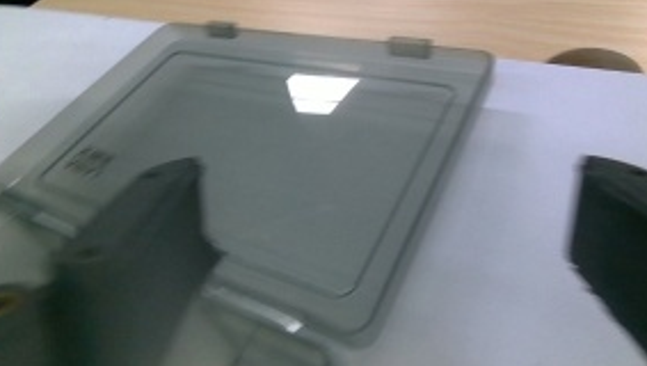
**Is the surface at (499, 83) less than 10 cm out from the lens?**
no

**Estimate the distance that separates the surface at (499, 83) and the lid seen at (282, 156). Round it.**
about 11 cm

**Report the point-to-point distance between the surface at (222, 85) and the surface at (634, 323). Round it.**
about 25 cm

**Need depth of the lid seen at (282, 156) from the camera. Round it.**
about 24 cm

**Distance from the surface at (108, 35) to the surface at (300, 357)? Round it.**
about 30 cm

**what depth is the surface at (634, 323) at
Round it.**
about 8 cm

**checking depth order, the surface at (222, 85) or the surface at (554, 220) nearer the camera?**
the surface at (554, 220)

